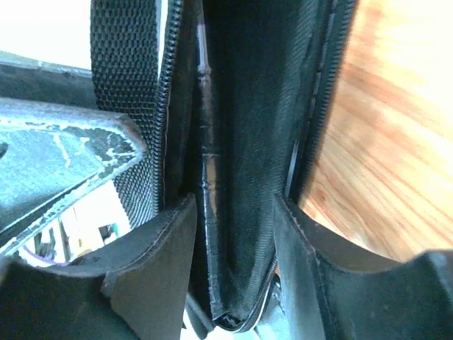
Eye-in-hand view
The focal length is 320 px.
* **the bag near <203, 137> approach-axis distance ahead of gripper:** 0.011 m.
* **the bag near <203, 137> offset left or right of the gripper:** 0.009 m left.
